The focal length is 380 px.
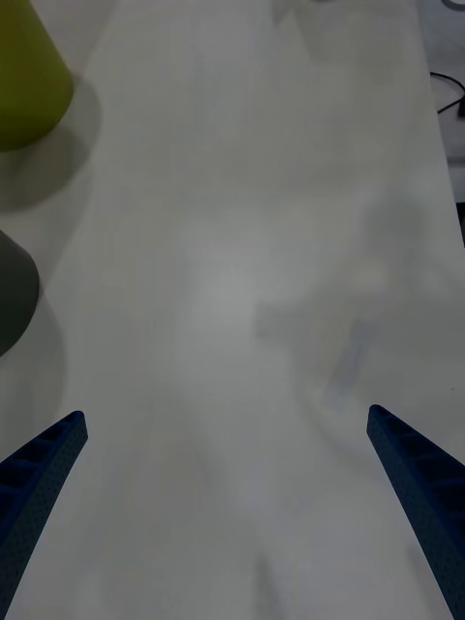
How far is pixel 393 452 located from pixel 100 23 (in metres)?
0.68

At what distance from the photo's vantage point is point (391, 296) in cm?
34.3

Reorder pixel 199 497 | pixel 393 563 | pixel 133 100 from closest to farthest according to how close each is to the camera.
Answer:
pixel 393 563 → pixel 199 497 → pixel 133 100

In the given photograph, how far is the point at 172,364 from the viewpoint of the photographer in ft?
1.19

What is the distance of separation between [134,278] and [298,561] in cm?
29.7

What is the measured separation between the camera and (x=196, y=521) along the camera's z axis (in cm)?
31.5

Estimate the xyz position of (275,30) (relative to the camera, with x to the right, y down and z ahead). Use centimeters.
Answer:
(5.6, -35.4, 47.4)

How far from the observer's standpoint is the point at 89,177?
463 millimetres

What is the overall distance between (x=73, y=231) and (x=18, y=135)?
16.5 cm

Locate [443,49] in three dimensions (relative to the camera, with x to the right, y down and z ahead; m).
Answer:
(0.767, -0.949, 1.365)

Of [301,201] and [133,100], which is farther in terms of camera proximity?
[133,100]

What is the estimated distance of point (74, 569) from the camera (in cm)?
32.3

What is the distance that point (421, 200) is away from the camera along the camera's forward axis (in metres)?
0.36

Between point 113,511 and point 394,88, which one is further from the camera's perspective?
point 394,88

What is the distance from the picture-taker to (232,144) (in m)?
0.43

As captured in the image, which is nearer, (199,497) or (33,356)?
(199,497)

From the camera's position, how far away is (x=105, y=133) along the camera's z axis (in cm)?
48.1

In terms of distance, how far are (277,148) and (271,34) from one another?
0.18 metres

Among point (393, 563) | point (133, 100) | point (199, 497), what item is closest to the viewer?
point (393, 563)

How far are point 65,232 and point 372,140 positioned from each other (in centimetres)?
35.6

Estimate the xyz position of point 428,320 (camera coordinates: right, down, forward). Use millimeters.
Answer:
(172, 7, 329)

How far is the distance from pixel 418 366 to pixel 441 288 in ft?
0.24

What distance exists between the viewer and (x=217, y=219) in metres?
0.40
